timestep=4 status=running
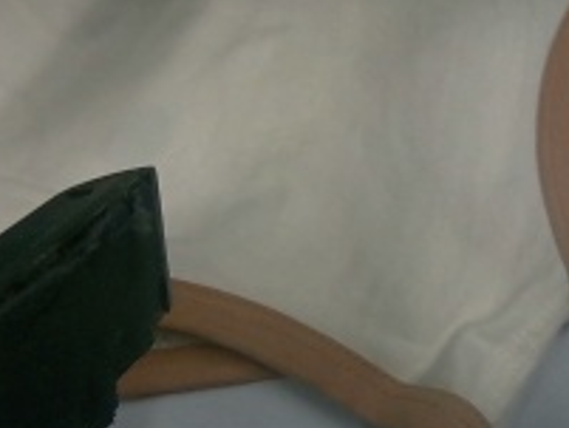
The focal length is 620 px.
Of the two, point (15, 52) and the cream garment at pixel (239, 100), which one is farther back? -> Point (15, 52)
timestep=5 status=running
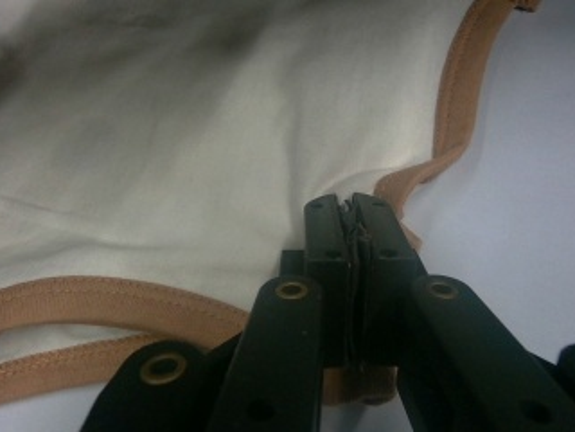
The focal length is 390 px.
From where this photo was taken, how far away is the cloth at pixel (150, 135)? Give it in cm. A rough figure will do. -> 13 centimetres
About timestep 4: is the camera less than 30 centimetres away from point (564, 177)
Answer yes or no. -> Yes
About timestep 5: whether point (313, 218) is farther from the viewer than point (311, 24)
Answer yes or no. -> No
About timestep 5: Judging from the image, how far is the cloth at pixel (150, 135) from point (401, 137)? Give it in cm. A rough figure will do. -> 8 centimetres
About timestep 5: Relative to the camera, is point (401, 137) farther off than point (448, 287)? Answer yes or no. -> Yes
